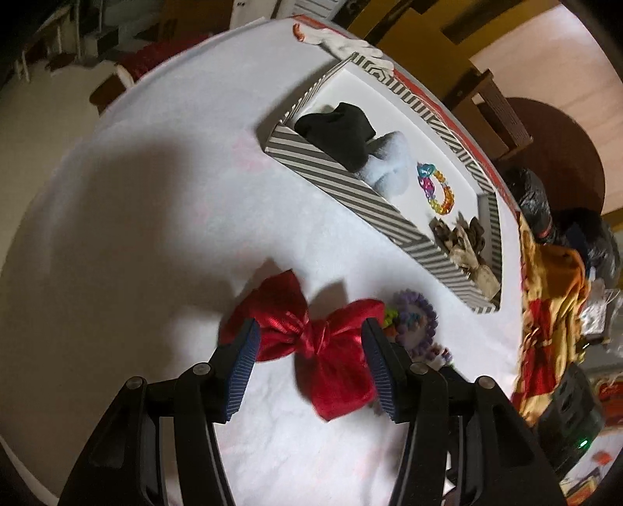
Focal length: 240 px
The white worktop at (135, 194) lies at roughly 125 millimeters from the camera.
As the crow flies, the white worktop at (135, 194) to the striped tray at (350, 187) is 156 millimeters.
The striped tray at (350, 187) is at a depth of 173 millimeters.
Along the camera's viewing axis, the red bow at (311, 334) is 139 millimeters out.
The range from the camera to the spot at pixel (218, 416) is 63 millimeters.
